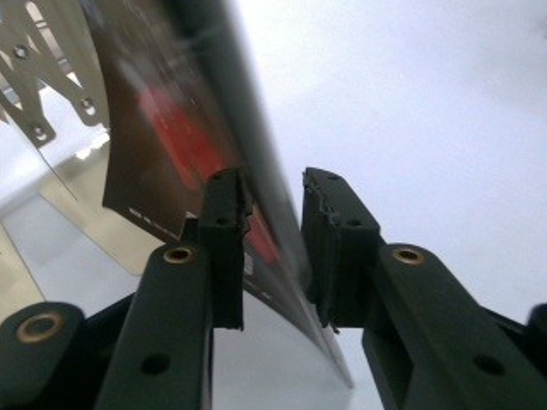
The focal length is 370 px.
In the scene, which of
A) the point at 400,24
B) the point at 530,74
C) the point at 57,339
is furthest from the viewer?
the point at 400,24

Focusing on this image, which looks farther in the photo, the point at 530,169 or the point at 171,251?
the point at 530,169

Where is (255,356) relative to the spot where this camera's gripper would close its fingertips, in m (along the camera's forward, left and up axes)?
(0.094, 0.013, -0.079)

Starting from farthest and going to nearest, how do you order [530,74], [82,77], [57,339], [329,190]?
[530,74] → [82,77] → [329,190] → [57,339]

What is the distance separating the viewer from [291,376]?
200 millimetres

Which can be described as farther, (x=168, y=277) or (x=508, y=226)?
(x=508, y=226)

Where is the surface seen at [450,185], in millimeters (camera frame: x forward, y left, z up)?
(267, -123, 14)

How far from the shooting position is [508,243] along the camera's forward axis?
0.783ft

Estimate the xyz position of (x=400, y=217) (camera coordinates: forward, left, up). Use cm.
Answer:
(25.4, -8.5, -0.9)

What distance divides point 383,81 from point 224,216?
0.30 m

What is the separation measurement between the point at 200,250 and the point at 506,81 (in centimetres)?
34.9

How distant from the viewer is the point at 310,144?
0.978ft

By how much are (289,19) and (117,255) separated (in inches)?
12.48

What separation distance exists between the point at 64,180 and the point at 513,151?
0.35 m

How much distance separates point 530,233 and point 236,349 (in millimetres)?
196

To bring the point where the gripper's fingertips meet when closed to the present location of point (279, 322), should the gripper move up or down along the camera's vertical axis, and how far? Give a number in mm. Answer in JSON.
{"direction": "down", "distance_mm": 62}

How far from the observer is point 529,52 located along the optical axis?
349 mm

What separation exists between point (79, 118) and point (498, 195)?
13.38 inches

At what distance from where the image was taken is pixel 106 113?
1.006 ft

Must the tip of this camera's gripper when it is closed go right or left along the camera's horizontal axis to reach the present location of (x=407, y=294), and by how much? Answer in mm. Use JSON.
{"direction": "right", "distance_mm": 20}

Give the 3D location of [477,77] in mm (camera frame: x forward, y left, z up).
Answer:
(333, -177, 111)

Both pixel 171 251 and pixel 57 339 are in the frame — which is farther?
pixel 171 251

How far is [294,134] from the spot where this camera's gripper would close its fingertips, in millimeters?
204

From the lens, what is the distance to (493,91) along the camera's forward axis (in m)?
0.32

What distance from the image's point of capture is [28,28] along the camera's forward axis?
0.23 meters

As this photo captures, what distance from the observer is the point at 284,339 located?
21.2 cm

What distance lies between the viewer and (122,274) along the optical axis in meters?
0.24
